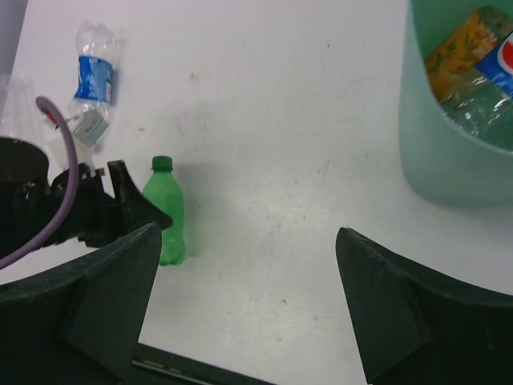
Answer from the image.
[request] With x right, y down, z forward as the camera axes, give the position of the green bottle relative to the gripper's fingertips in cm.
[reply] (-12.6, -1.8, 29.5)
